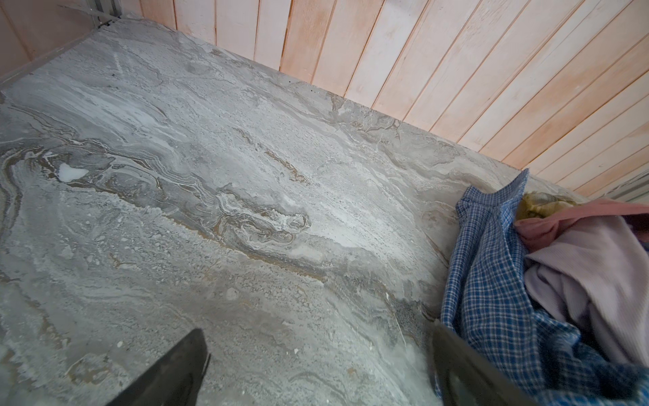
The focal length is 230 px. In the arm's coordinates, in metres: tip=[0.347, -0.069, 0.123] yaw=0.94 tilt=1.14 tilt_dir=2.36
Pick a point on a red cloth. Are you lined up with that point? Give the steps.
Red cloth: at (539, 231)
Where the gripper would land if lowered straight down: (272, 366)
Gap right in the picture ≈ 0.291 m
Gap up in the picture ≈ 0.126 m
Picture right, in the arm's axes = (cos(yaw), sin(yaw)) = (cos(0.94), sin(0.94)) = (0.590, 0.808)
Picture up, in the arm's axes = (-sin(yaw), cos(yaw)) = (-0.808, 0.590)
Move = gap right × picture right + gap up × picture up = 0.291 × (0.590, 0.808) + 0.126 × (-0.808, 0.590) = (0.070, 0.309) m
New position = tip + move = (0.347, -0.069) + (0.070, 0.309) = (0.417, 0.240) m
Length of the move = √(0.070² + 0.309²) = 0.317 m
Lined up (within 0.02 m)? 0.317 ≥ 0.02, so no
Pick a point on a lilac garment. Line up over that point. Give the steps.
Lilac garment: at (586, 275)
Where the gripper would land if lowered straight down: (272, 366)
Gap right in the picture ≈ 0.260 m
Gap up in the picture ≈ 0.061 m
Picture right, in the arm's axes = (cos(yaw), sin(yaw)) = (cos(0.94), sin(0.94)) = (0.590, 0.808)
Picture up, in the arm's axes = (-sin(yaw), cos(yaw)) = (-0.808, 0.590)
Move = gap right × picture right + gap up × picture up = 0.260 × (0.590, 0.808) + 0.061 × (-0.808, 0.590) = (0.104, 0.246) m
New position = tip + move = (0.347, -0.069) + (0.104, 0.246) = (0.451, 0.177) m
Length of the move = √(0.104² + 0.246²) = 0.267 m
Already lined up (within 0.02 m)? 0.267 ≥ 0.02, so no
